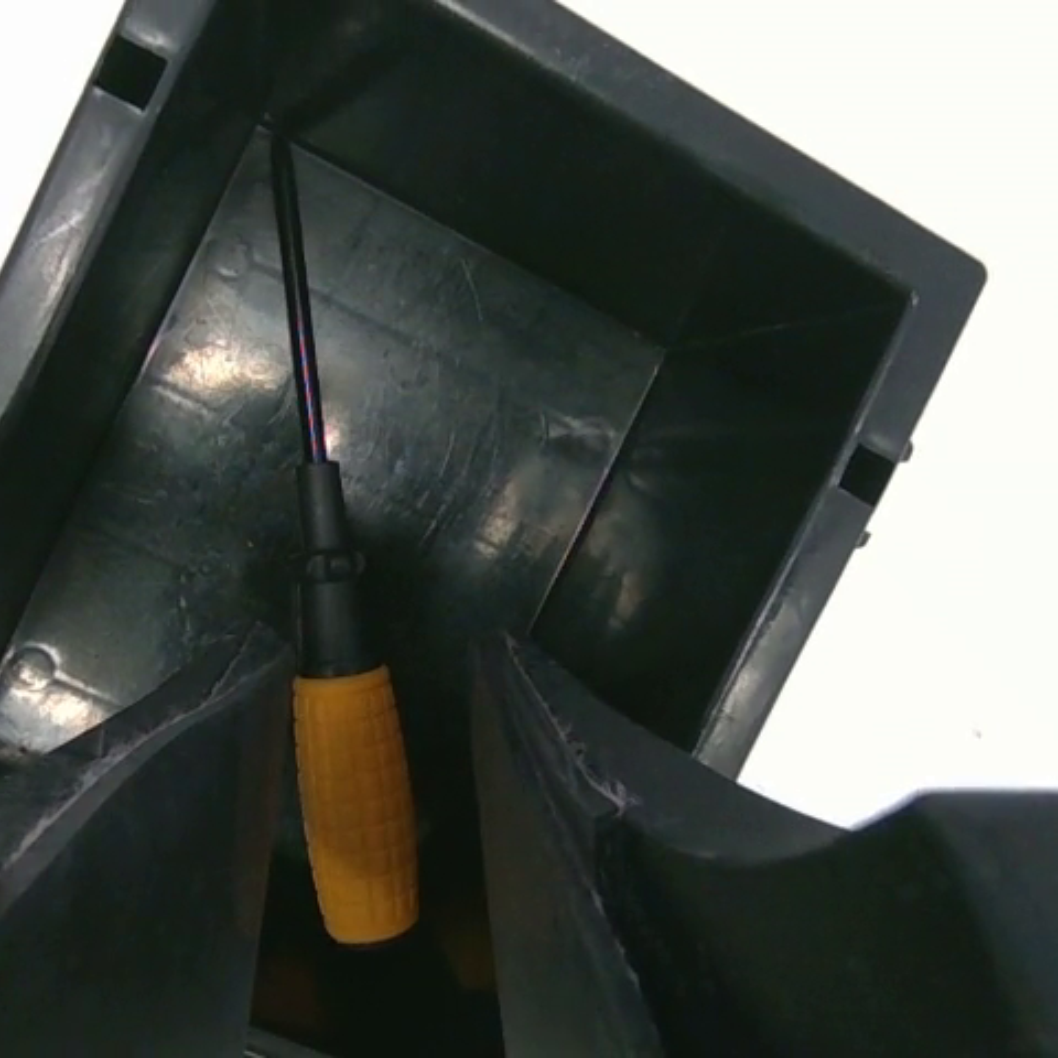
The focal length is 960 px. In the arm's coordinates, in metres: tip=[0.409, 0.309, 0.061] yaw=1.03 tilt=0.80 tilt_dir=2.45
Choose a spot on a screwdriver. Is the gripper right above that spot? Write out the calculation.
Screwdriver: pixel (353, 799)
Spot straight below the gripper: (350, 609)
Offset right in the picture: about 0.000 m
Offset up in the picture: about -0.035 m
Picture right, in the arm's axes = (cos(yaw), sin(yaw)) = (cos(1.03), sin(1.03)) = (0.515, 0.857)
Picture up, in the arm's axes = (-sin(yaw), cos(yaw)) = (-0.857, 0.515)
Move = offset right * picture right + offset up * picture up = 0.000 * (0.515, 0.857) + (-0.035) * (-0.857, 0.515) = (0.030, -0.018) m
Target = tip + move = (0.409, 0.309) + (0.030, -0.018) = (0.439, 0.291) m
Length of the move = sqrt(0.030^2 + (-0.018)^2) = 0.035 m
Lined up (within 0.02 m)? 0.035 >= 0.02, so no
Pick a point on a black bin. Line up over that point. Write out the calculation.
Black bin: pixel (790, 594)
Spot straight below the gripper: (350, 609)
Offset right in the picture: about 0.056 m
Offset up in the picture: about 0.009 m
Picture right, in the arm's axes = (cos(yaw), sin(yaw)) = (cos(1.03), sin(1.03)) = (0.515, 0.857)
Picture up, in the arm's axes = (-sin(yaw), cos(yaw)) = (-0.857, 0.515)
Move = offset right * picture right + offset up * picture up = 0.056 * (0.515, 0.857) + 0.009 * (-0.857, 0.515) = (0.021, 0.053) m
Target = tip + move = (0.409, 0.309) + (0.021, 0.053) = (0.430, 0.362) m
Length of the move = sqrt(0.021^2 + 0.053^2) = 0.057 m
Lined up to begin with (within 0.02 m)? 0.057 >= 0.02, so no
